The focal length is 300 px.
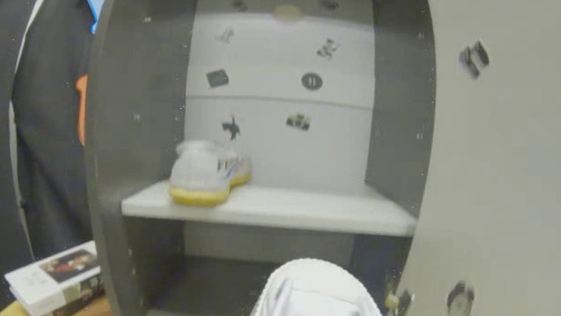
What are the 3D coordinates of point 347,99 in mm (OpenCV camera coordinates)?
(121, -129, 545)

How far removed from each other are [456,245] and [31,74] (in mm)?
1101

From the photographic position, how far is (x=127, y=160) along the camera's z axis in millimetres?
328

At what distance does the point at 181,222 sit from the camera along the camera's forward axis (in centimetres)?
53.2

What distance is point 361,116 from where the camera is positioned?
0.548 meters

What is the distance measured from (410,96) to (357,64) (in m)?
0.198

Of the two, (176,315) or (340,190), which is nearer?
(176,315)

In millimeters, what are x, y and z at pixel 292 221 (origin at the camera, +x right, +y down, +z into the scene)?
(13, 73, 303)

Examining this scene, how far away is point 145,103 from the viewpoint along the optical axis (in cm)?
37.6

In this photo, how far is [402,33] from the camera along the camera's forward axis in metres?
0.400

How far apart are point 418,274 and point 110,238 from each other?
12.99 inches

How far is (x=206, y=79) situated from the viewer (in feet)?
1.777

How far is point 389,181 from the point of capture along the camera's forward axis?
43.0cm

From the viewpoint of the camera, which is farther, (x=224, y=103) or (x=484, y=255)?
(x=224, y=103)

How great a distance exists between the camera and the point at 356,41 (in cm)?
54.4

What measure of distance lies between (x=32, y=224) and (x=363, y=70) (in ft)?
3.417

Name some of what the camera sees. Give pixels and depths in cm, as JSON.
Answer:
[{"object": "open shoe cabinet", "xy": [135, 127], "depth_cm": 35.1}]

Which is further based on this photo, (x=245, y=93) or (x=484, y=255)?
(x=245, y=93)
